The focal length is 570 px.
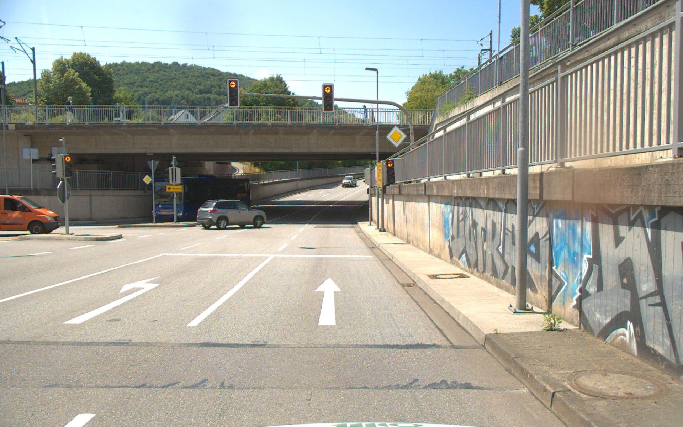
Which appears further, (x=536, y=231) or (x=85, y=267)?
(x=85, y=267)

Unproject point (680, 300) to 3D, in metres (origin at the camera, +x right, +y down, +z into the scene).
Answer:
(2.69, 0.70, 4.64)

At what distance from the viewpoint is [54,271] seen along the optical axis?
12.5 meters

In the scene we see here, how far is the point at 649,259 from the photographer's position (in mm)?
5100

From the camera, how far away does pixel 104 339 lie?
254 inches

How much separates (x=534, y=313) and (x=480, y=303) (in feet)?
3.16

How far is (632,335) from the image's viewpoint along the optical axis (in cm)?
540

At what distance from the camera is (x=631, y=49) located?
549 cm

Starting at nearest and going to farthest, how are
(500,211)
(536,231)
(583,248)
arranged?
(583,248) < (536,231) < (500,211)

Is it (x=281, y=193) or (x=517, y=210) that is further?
(x=281, y=193)

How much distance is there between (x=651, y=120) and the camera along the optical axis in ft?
17.1

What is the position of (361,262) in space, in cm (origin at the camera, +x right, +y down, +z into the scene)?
(40, 135, 1541)

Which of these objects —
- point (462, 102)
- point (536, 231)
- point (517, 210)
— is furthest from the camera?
point (462, 102)

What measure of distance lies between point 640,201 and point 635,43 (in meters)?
1.43

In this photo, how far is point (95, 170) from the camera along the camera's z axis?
39.6 meters

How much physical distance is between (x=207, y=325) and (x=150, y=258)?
970 cm

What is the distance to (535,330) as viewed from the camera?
6.36 meters

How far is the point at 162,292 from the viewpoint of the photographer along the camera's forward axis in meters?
9.97

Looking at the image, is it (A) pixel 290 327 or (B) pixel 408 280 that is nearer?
(A) pixel 290 327

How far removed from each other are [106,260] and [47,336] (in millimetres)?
9241

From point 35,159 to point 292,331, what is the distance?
36205 mm

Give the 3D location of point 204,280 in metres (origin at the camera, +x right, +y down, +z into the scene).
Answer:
(-2.85, 1.35, 11.45)

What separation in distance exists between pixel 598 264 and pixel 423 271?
622 cm
